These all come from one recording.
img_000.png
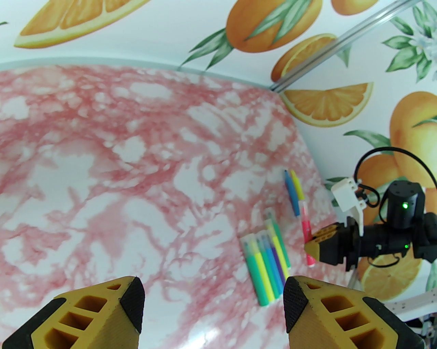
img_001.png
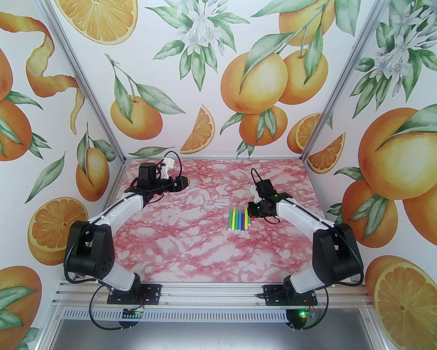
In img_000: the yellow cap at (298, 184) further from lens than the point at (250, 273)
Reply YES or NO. YES
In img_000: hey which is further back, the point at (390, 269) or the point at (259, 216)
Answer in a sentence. The point at (390, 269) is more distant.
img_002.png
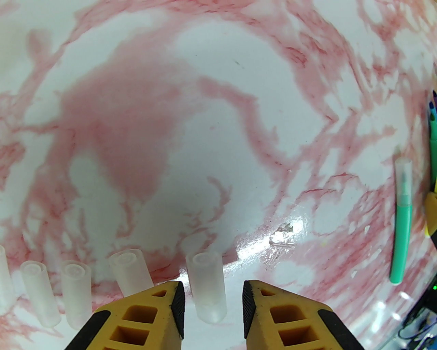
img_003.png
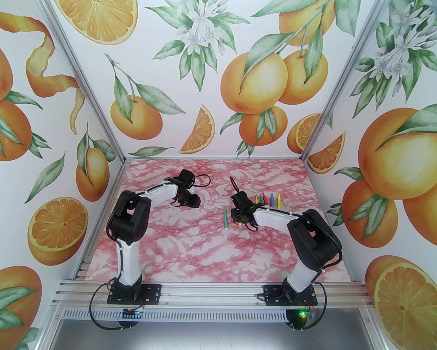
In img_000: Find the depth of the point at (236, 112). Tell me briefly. Close to 517 millimetres.
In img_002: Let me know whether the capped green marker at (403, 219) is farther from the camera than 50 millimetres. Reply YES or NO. YES
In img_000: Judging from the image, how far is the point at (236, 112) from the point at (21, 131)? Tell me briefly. About 438 millimetres apart.
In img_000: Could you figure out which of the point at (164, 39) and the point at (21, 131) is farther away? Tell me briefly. The point at (164, 39).
